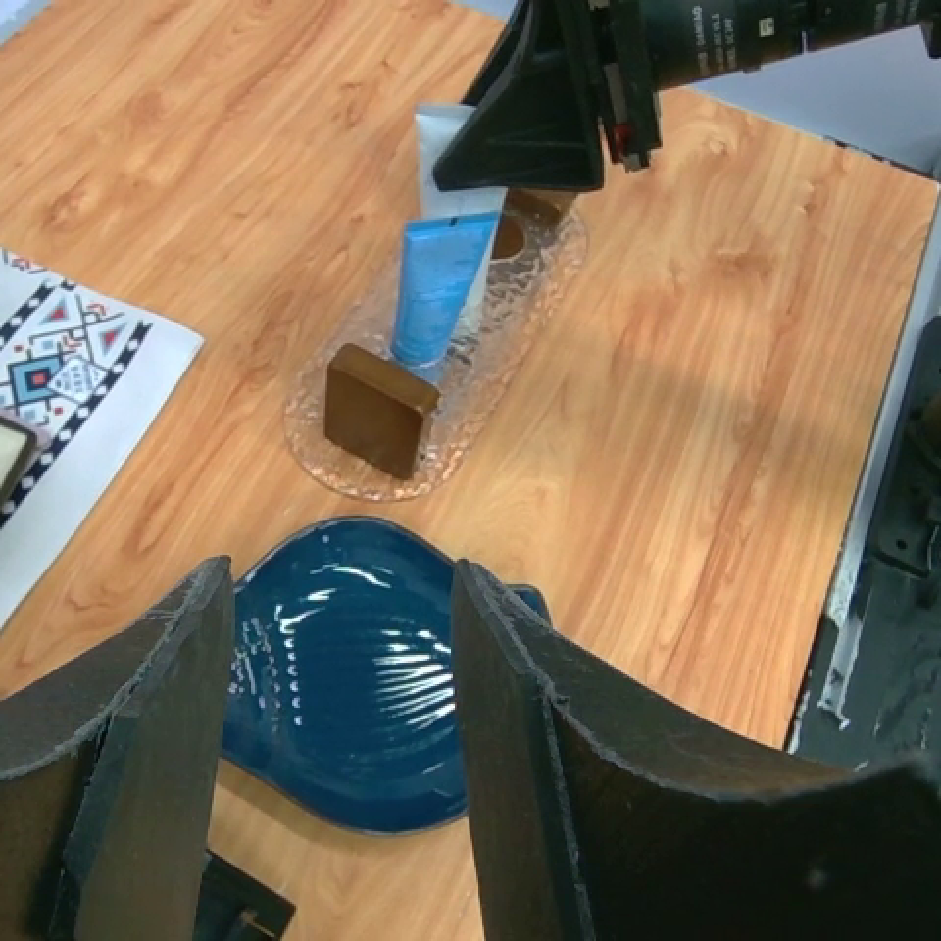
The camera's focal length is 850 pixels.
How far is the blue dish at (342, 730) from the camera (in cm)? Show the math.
True size ≈ 15.5 cm
Opposite edges: (344, 518), (344, 826)
Size in the image = 826 - 518 = 308 px
Distance = focal length * true size / size in the image = 850 * 15.5 / 308 = 42.8 cm
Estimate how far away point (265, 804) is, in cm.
42.1
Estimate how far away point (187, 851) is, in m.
0.103
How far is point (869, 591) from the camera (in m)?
0.485
